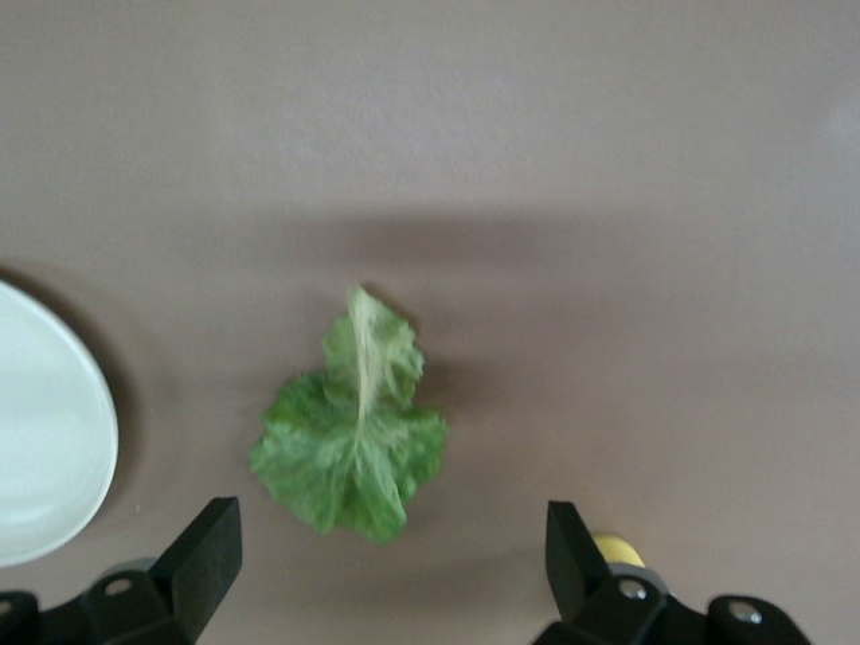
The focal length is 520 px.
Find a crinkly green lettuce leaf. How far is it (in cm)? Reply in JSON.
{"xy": [347, 449], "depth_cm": 32.6}
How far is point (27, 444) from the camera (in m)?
0.329
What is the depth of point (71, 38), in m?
0.274
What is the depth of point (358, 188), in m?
0.298
